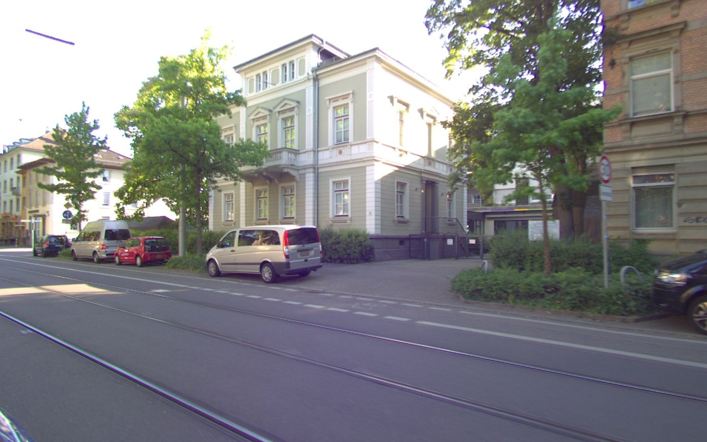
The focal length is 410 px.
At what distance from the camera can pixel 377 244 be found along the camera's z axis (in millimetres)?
19393

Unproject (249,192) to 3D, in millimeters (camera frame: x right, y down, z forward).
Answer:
(-6318, -1668, 24669)

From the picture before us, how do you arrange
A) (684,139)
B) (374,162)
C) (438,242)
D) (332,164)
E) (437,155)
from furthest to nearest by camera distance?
(437,155) > (438,242) > (332,164) > (374,162) > (684,139)

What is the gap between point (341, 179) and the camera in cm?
2060

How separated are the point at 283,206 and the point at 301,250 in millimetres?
10015

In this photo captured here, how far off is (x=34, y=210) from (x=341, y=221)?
47.9 meters

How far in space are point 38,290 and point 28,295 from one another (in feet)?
3.70

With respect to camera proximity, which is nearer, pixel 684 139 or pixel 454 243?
pixel 684 139

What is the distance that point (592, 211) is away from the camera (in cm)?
1710

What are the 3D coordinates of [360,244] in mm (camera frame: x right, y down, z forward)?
(317, 1010, 18306)

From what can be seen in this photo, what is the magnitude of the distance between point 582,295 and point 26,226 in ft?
206

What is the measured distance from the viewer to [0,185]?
204ft

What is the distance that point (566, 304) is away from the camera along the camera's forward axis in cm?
866

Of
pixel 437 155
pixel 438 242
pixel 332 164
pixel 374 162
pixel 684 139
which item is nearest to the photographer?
pixel 684 139

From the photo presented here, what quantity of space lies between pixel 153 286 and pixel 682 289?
1255cm

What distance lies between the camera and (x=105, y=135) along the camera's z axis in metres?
28.1

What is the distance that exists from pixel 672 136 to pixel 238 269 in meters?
14.4

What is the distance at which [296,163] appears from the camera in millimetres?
22133

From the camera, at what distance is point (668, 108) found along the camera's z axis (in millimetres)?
13237

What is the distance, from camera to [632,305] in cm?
814

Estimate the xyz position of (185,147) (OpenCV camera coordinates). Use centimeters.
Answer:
(-775, -330, 1856)

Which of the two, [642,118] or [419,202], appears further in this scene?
[419,202]

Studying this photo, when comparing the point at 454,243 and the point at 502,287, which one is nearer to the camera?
the point at 502,287
